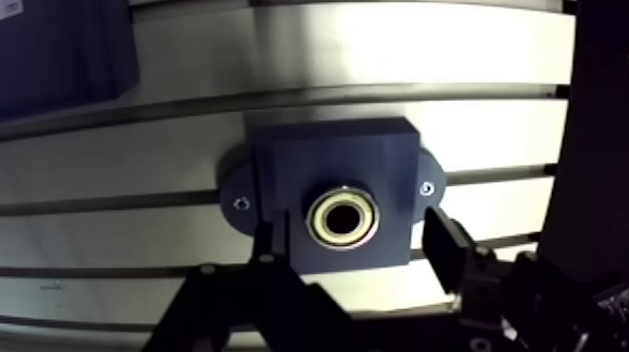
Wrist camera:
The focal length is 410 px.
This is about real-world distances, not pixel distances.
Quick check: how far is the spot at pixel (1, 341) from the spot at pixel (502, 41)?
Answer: 42.1 cm
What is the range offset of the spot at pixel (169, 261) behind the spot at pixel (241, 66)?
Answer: 4.5 cm
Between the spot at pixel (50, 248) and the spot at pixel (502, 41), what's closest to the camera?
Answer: The spot at pixel (502, 41)
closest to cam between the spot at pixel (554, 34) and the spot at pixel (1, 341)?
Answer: The spot at pixel (554, 34)
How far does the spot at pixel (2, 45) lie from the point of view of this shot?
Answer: 15.7 cm
